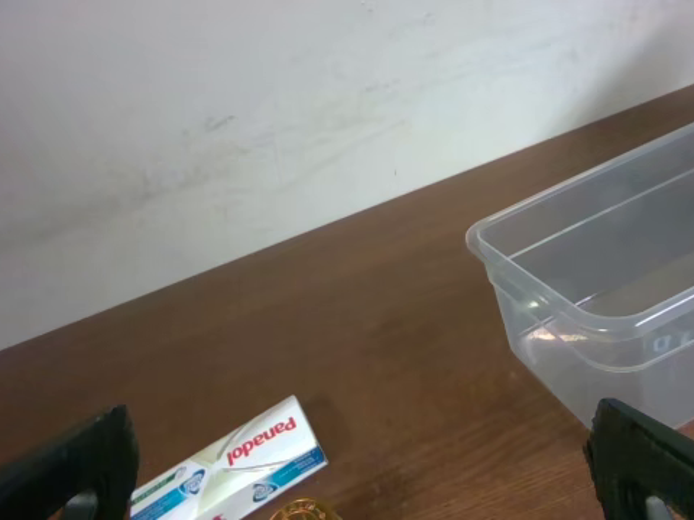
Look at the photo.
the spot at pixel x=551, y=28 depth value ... 57 centimetres
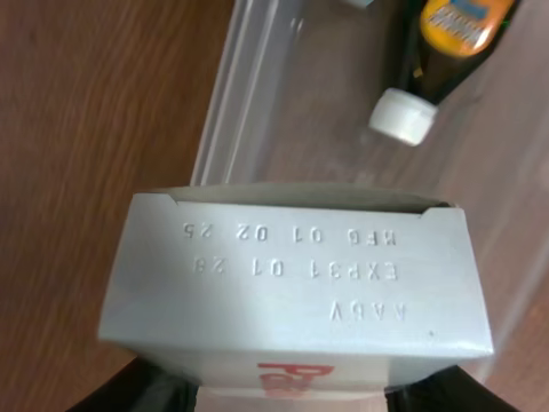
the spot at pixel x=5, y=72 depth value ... 24 centimetres
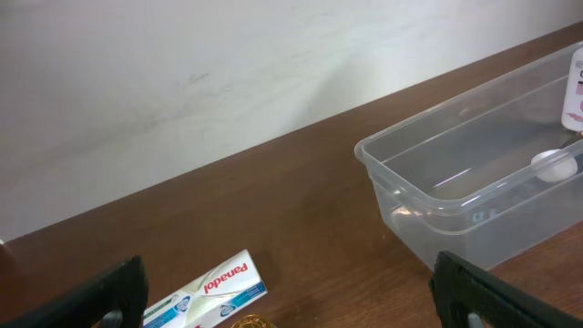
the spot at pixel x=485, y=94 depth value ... 32 centimetres
